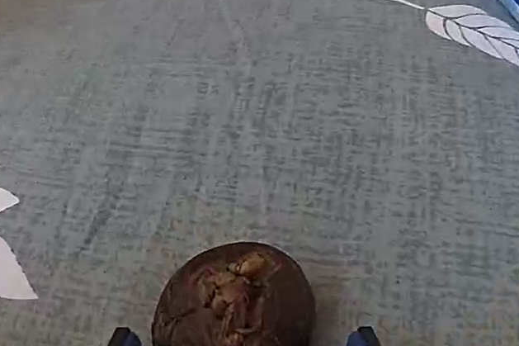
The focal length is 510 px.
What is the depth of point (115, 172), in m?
0.175
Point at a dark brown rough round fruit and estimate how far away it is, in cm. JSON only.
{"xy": [233, 319], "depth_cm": 11.4}
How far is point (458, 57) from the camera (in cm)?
19.4
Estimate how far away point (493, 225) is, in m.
0.145
